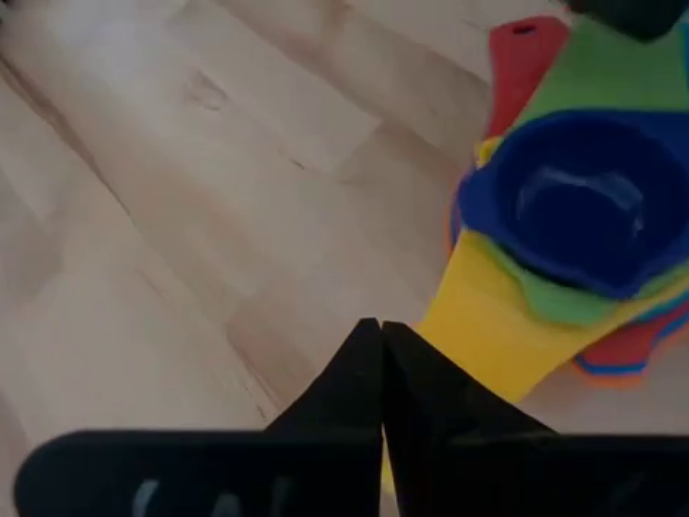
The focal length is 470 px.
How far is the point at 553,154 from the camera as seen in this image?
136 millimetres

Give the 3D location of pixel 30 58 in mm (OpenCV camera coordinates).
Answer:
(-241, -154, 354)

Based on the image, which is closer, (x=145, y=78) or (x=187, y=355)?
(x=187, y=355)

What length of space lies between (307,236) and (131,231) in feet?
0.353

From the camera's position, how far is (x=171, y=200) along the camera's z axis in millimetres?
265

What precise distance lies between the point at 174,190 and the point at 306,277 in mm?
103

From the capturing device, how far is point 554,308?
5.11 inches

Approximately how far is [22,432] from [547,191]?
0.267m

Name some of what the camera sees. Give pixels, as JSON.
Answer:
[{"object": "dark blue cup", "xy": [584, 201]}, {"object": "yellow handle", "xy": [493, 323]}]

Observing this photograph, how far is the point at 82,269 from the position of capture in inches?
10.35

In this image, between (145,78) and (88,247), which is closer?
(88,247)

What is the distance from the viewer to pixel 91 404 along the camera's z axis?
0.229 metres

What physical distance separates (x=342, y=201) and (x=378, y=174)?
0.90 inches

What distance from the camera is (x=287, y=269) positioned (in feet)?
0.755

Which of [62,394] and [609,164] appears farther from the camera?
[62,394]

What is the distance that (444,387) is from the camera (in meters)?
0.070

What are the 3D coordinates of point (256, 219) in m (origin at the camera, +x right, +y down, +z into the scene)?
(-0.047, -0.021, 0.246)

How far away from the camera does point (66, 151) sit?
30.4 centimetres
